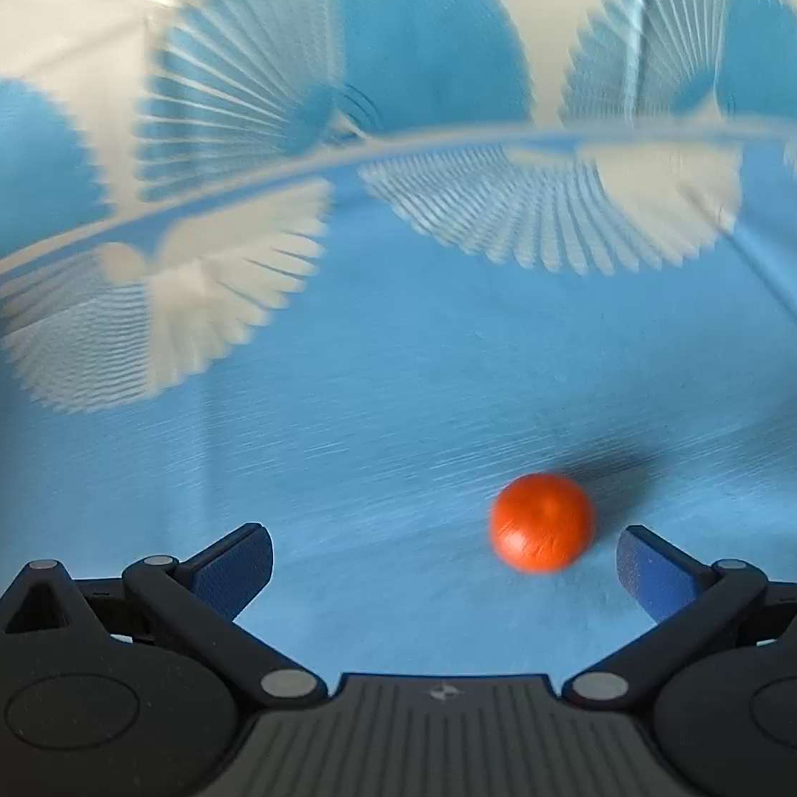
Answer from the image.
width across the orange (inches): 1.4
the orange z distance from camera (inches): 6.7
